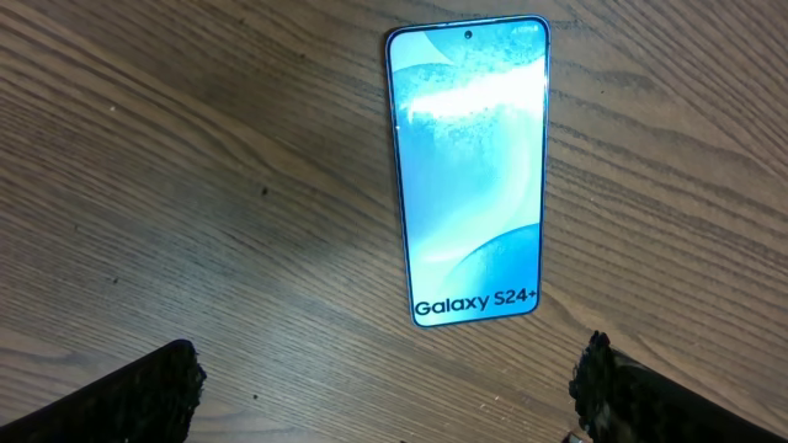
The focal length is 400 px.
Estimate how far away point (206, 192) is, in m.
0.199
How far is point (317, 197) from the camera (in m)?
0.205
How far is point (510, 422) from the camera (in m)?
0.274
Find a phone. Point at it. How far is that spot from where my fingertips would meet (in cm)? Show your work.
Where the fingertips would meet: at (391, 363), depth ≈ 9.5 cm
Phone: at (469, 67), depth ≈ 18.1 cm
Forward = object depth - fingertip depth = 18.1 - 9.5 = 8.6 cm
Right of the fingertips ≈ 3.5 cm
Down from the fingertips ≈ -10.4 cm
Total distance = √(forward² + right² + down²) = √(8.6² + 3.5² + (-10.4)²) = 13.9 cm
